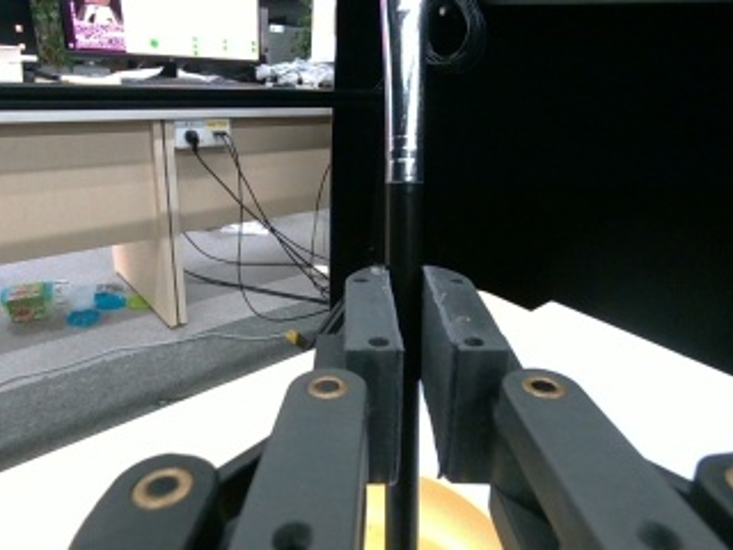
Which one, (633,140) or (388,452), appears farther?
(633,140)

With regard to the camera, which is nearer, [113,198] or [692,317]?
[692,317]

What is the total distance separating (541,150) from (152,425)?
86.3 centimetres

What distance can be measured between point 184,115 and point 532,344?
1277 millimetres

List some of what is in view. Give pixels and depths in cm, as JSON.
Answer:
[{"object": "thin black rod", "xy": [404, 285], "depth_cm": 10.6}]

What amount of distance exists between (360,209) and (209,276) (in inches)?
37.15

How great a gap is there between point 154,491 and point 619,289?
96.8cm

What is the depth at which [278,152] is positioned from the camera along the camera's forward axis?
5.483ft

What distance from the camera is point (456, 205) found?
1.145 metres

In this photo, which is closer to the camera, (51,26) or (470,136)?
(470,136)

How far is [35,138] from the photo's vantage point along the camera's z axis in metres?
1.221

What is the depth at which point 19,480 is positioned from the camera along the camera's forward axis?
293 mm

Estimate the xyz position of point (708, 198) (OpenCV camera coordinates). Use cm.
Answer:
(53.5, -12.0, 77.4)

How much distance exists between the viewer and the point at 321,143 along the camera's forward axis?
1.768 meters

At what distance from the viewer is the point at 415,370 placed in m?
0.104

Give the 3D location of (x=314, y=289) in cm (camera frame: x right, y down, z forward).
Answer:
(-20.5, 6.0, 198.5)

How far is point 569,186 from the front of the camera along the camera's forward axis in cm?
93.6

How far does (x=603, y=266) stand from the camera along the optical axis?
91.2 centimetres
